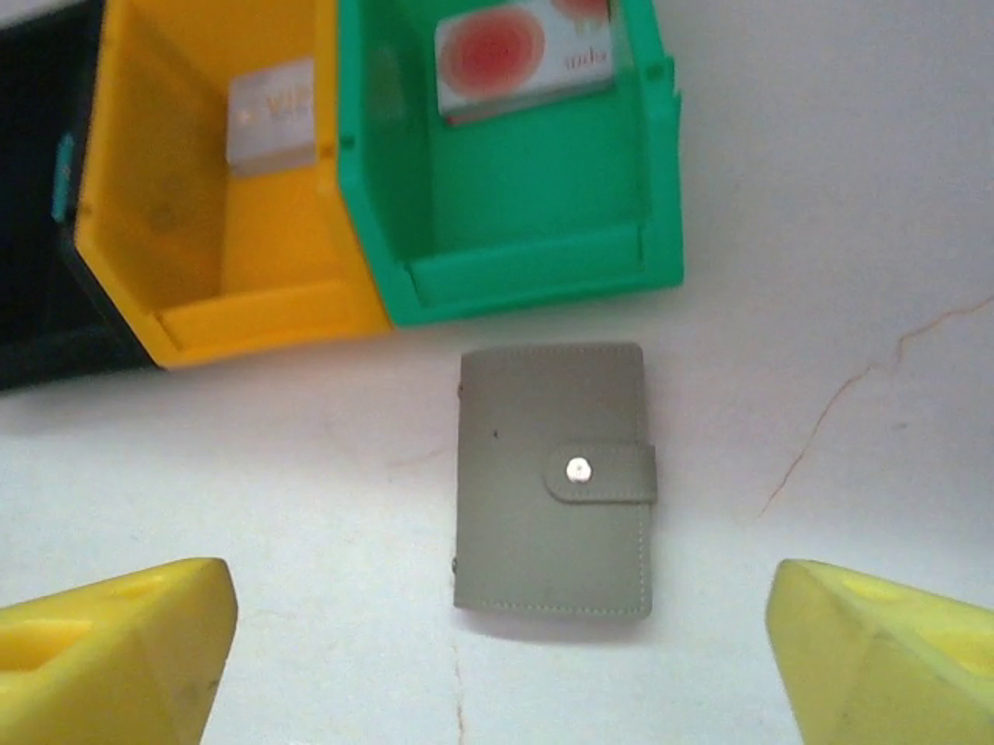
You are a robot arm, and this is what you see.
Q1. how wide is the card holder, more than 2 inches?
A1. yes

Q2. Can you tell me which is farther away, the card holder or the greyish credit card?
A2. greyish credit card

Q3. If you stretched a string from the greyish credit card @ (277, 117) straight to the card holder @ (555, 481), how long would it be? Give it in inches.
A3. 9.7

